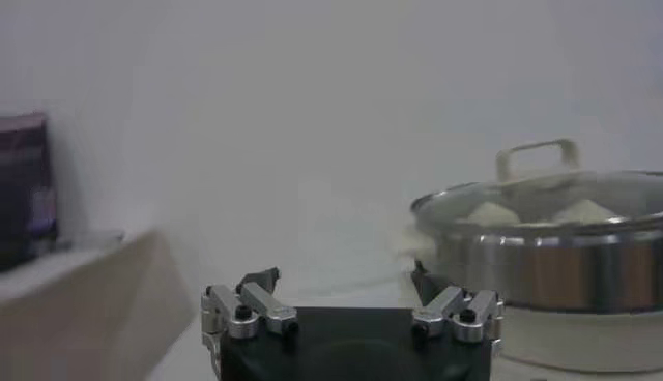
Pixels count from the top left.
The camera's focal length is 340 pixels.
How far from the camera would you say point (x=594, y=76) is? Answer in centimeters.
67.5cm
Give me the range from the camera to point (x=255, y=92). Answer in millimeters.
699mm
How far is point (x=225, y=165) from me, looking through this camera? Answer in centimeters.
71.5cm
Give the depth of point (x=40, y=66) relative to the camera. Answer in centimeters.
69.3cm
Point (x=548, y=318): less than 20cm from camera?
no
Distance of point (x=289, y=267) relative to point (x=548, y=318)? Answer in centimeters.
53.6cm
